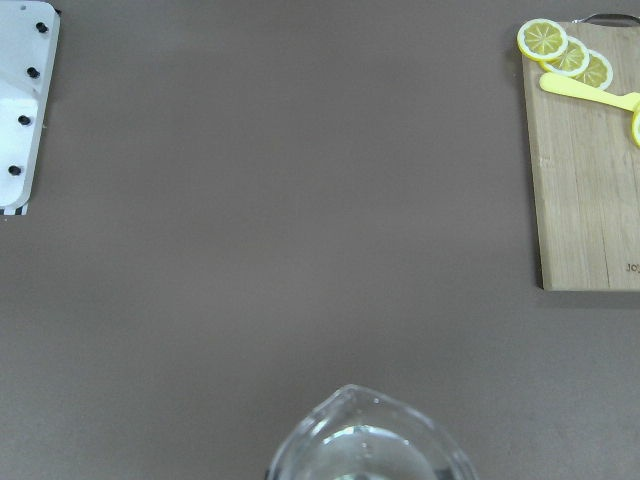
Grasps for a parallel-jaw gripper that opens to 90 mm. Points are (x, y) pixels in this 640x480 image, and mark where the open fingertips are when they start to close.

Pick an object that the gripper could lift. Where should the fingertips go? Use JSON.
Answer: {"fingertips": [[411, 429], [428, 405]]}

